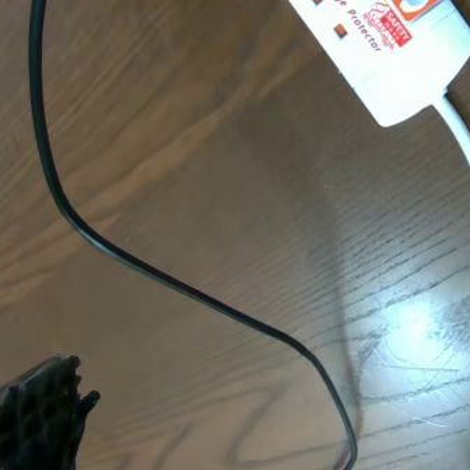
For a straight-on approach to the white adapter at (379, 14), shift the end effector 4.7 centimeters right and 6.9 centimeters up.
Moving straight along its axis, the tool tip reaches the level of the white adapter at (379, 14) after 18.6 centimeters.
